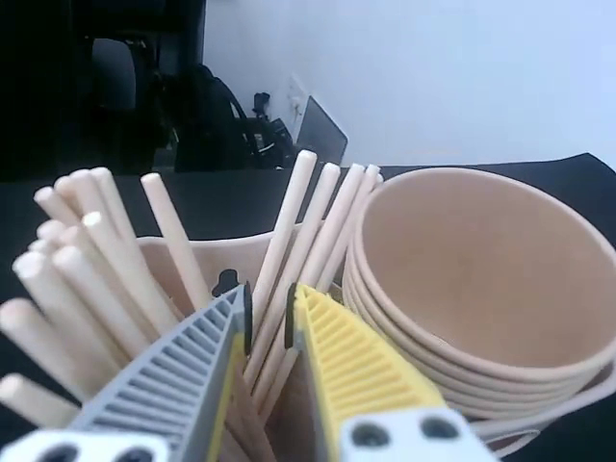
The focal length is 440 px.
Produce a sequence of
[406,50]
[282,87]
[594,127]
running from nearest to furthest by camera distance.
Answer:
[594,127]
[406,50]
[282,87]

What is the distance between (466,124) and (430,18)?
8.70 inches

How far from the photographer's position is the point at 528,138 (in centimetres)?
72.0

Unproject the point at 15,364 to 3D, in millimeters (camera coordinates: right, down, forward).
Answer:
(-162, 80, 252)

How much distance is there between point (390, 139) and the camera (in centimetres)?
99.2

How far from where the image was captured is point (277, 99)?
139.0cm

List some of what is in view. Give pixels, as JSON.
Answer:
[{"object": "cups", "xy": [462, 261]}, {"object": "chopsticks", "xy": [97, 250]}]

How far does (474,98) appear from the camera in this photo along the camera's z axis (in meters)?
0.794

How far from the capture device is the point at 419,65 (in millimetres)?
891

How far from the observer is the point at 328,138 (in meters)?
1.201

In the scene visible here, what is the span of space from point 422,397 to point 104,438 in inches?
2.27

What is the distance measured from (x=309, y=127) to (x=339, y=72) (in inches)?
8.08

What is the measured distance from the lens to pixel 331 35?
1.110 m

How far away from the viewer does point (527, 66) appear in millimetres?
705

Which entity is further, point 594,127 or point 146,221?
point 594,127

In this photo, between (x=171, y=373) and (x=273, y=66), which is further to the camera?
(x=273, y=66)

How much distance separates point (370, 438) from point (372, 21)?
1.042 m

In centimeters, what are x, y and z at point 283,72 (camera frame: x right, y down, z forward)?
(-4.1, -46.1, 132.9)
